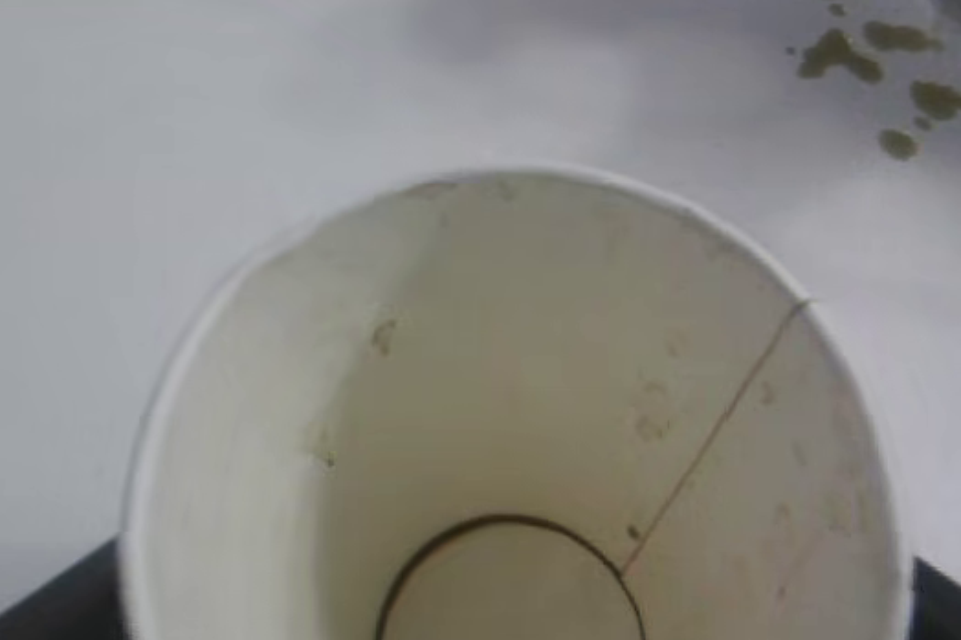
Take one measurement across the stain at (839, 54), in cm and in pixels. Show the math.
Real size ≈ 2.1 cm
Endpoints: (803, 52), (869, 57)
Size in the image = √((869 − 803)² + (57 − 52)²) = 66 px
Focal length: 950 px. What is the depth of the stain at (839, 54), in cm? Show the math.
Distance from the camera = focal length × real size ÷ size in the image = 950 × 2.1 ÷ 66 = 30.2 cm
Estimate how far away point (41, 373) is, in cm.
22.6
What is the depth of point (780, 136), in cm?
28.4
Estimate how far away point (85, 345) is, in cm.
23.0
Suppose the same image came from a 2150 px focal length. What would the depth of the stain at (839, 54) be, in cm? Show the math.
Distance from the camera = focal length × real size ÷ size in the image = 2150 × 2.1 ÷ 66 = 68.4 cm
